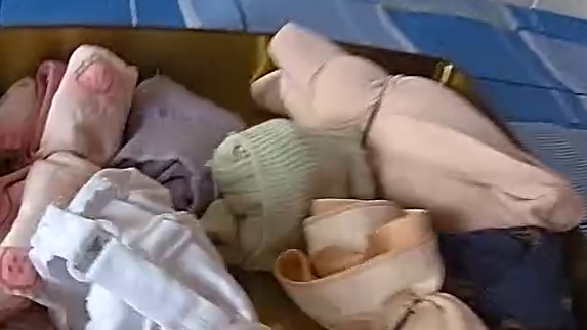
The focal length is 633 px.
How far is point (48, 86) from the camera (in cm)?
31.6
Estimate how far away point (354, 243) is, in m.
0.259
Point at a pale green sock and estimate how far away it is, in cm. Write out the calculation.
Position in the image: (278, 163)
Edge pixels: (246, 128), (308, 215)
Apparent size = sqrt((308 - 246)^2 + (215 - 128)^2) = 107 px
True size ≈ 4.8 cm
Depth = focal length * true size / apparent size = 633 * 4.8 / 107 = 28.4 cm
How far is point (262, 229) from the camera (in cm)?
27.9
